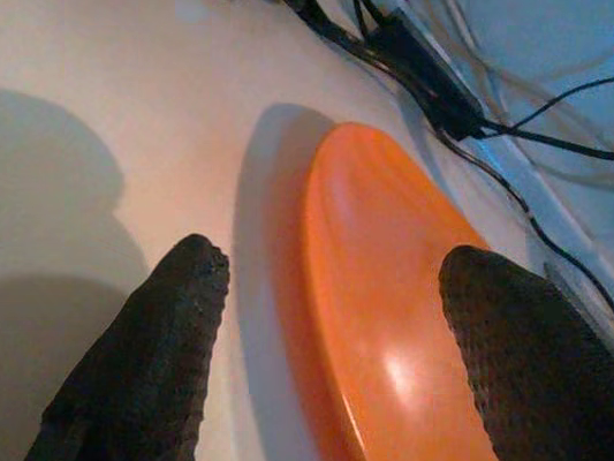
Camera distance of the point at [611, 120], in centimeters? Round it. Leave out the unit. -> 45
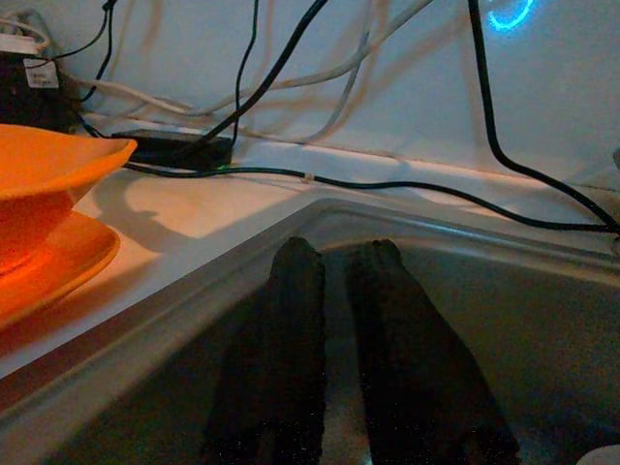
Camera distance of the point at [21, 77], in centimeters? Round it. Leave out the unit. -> 50
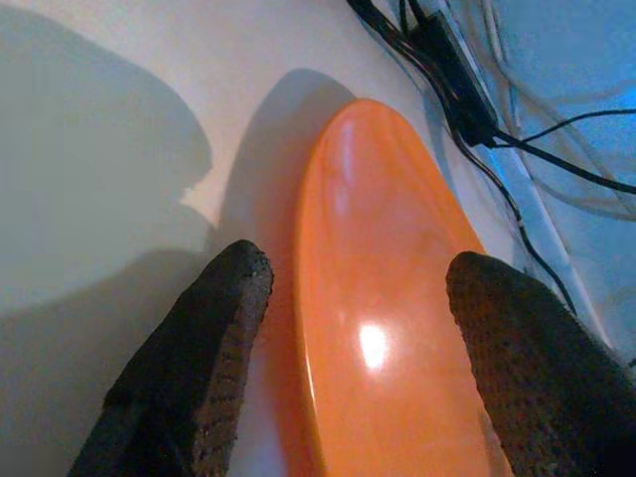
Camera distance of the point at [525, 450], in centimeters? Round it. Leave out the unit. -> 7
